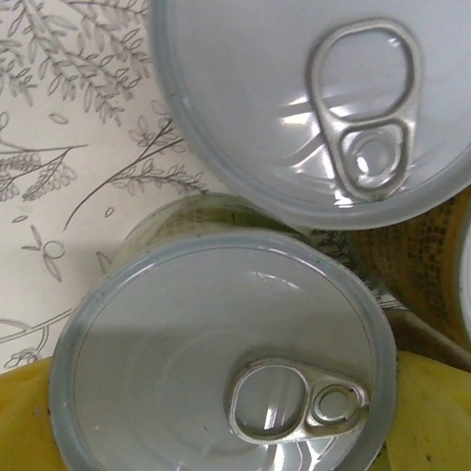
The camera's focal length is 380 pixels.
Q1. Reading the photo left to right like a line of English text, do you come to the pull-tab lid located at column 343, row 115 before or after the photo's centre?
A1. after

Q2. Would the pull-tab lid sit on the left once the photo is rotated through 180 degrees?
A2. yes

